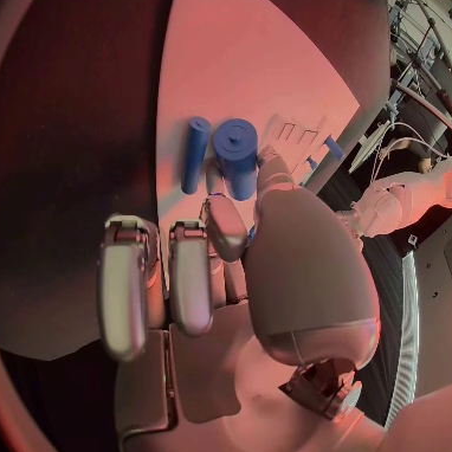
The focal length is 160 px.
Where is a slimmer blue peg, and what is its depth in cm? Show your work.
Position in the image: (195, 153)
Endpoints: (188, 194), (201, 118)
Span in the image = √((201 - 188)² + (194 - 118)²) = 77 px
True span ≈ 4.8 cm
Depth = focal length · true span / span in the image = 160 · 4.8 / 77 = 10.0 cm
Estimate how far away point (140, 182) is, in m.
0.102
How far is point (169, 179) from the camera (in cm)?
11.6
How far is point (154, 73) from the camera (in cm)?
6.3
